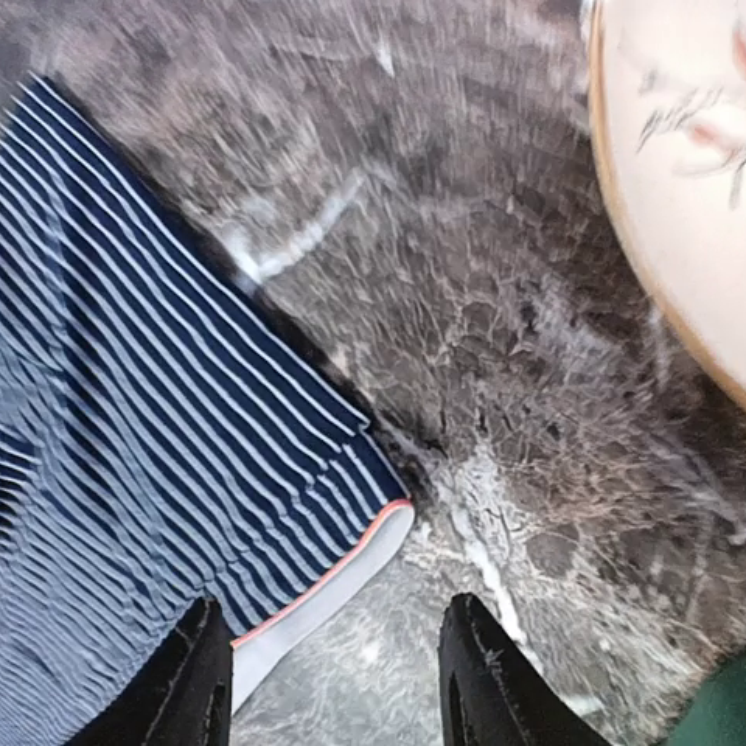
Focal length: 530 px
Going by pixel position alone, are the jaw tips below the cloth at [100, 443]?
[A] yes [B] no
[A]

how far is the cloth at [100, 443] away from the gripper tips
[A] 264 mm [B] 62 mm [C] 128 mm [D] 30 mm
[C]

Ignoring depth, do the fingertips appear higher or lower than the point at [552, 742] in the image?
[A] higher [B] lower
[A]

